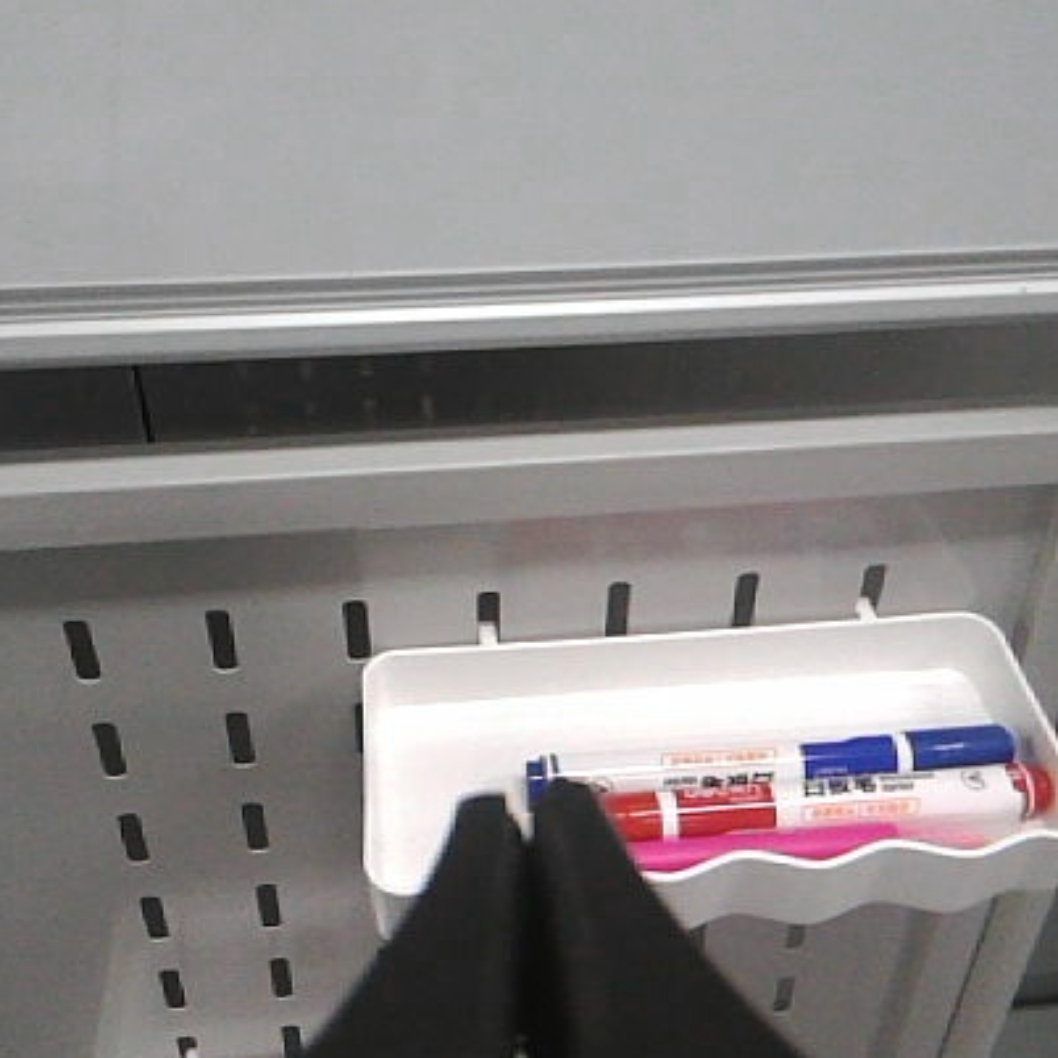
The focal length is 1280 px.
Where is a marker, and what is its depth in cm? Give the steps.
Pixel: (727, 764)
Edge pixels: (527, 778), (1015, 742)
Apparent span = sqrt((1015 - 527)**2 + (778 - 742)**2) = 489 px
Real span ~ 14.4 cm
Depth = focal length * real span / apparent span = 1280 * 14.4 / 489 = 37.7 cm
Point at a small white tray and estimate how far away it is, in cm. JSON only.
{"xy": [453, 717], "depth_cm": 38.4}
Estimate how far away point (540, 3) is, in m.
0.278
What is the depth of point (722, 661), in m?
0.399
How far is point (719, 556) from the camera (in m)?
0.385
